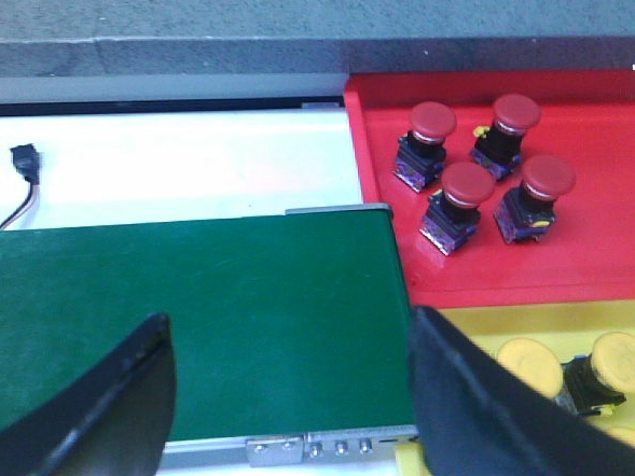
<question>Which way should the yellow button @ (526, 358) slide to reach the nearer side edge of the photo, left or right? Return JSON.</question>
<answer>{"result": "right"}</answer>
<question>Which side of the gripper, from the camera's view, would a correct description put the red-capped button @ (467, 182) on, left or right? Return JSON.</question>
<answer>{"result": "right"}</answer>
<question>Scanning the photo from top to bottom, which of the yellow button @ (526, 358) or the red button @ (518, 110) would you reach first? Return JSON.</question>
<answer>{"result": "the red button"}</answer>
